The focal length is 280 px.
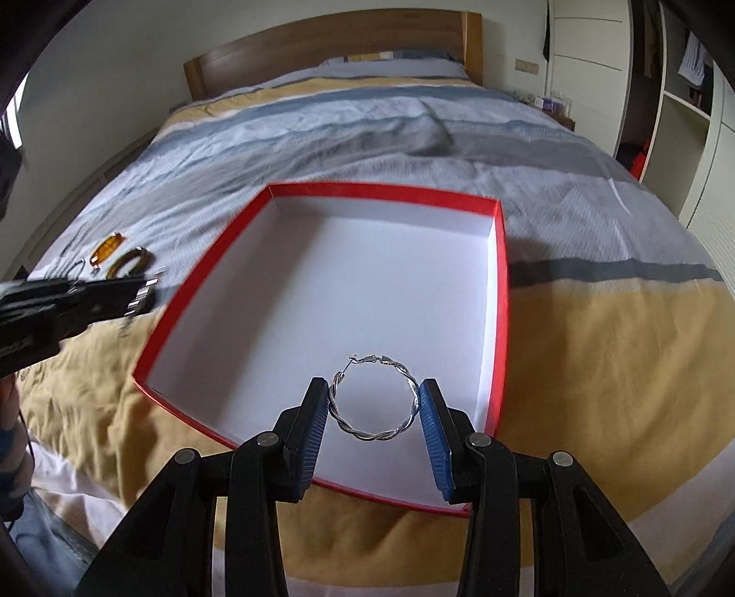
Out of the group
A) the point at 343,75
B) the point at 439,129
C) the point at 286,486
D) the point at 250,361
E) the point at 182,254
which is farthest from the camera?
the point at 343,75

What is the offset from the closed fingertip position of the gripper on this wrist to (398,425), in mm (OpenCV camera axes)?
(12, 22, 10)

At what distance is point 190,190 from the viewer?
0.364 m

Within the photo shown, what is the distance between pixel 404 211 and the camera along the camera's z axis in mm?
224

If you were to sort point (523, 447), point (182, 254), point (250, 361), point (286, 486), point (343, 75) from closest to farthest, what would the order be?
point (286, 486) → point (523, 447) → point (250, 361) → point (182, 254) → point (343, 75)

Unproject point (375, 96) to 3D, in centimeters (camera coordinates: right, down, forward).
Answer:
(0.6, -66.5, 68.3)

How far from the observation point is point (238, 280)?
0.217 metres

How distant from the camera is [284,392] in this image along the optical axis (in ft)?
0.521

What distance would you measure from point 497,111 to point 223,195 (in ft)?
2.087

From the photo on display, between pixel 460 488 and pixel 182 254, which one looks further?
pixel 182 254

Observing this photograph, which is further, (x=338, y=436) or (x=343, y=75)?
(x=343, y=75)

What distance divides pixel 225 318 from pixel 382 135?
36.5 cm

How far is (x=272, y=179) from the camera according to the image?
0.327m

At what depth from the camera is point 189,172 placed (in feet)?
1.433

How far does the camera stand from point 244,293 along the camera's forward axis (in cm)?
20.8

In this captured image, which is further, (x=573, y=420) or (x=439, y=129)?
(x=439, y=129)

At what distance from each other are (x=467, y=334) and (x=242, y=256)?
0.190 metres

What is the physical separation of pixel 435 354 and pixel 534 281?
0.096 metres

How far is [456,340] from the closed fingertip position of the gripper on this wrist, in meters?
0.064

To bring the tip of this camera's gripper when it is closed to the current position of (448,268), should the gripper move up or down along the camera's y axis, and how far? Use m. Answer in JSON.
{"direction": "up", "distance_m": 0.069}

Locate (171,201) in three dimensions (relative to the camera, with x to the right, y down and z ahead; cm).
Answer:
(-33.6, -18.5, 35.3)

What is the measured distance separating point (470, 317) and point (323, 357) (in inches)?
3.75

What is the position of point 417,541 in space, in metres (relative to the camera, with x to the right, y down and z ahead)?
(0.020, 0.107, 0.100)

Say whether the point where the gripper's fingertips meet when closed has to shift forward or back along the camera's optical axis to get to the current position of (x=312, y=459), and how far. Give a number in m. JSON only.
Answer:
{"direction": "back", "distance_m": 0.050}

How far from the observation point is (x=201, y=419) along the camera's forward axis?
15.1 centimetres

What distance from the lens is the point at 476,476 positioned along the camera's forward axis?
0.066 m

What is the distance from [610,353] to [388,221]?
20.4cm
